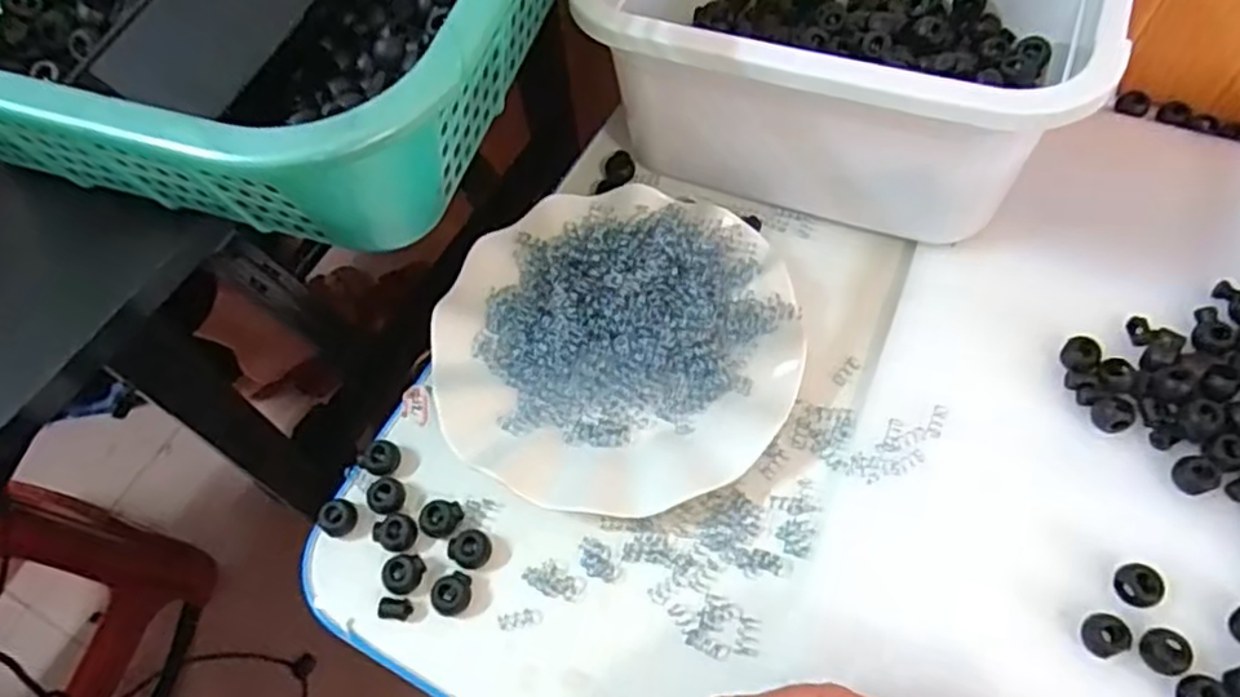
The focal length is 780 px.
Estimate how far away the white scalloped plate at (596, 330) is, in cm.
40.0
